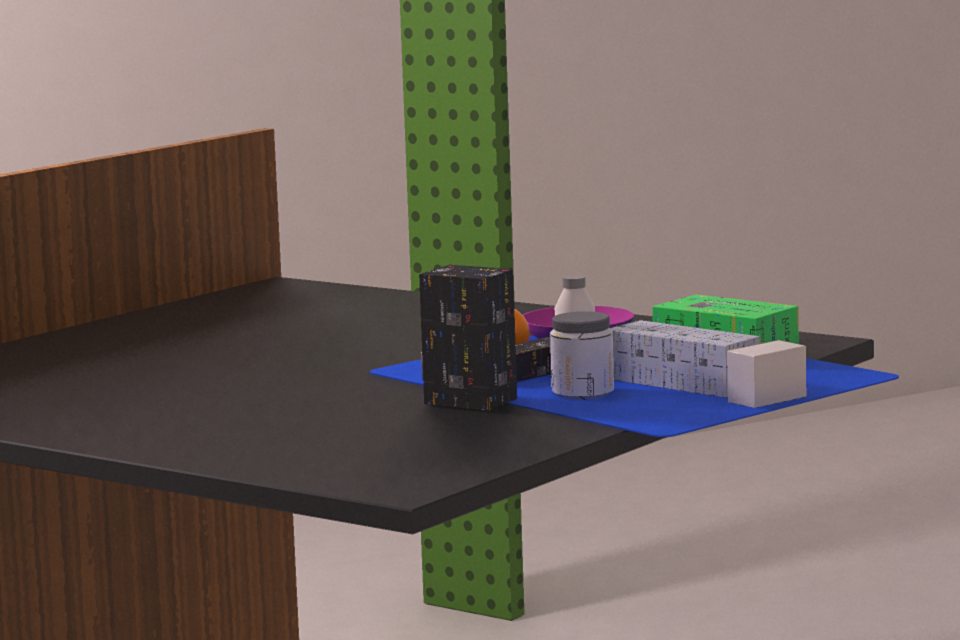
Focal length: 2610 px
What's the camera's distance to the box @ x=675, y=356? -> 330 centimetres.
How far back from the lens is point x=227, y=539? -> 420 centimetres.
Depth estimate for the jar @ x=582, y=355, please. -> 326 centimetres.
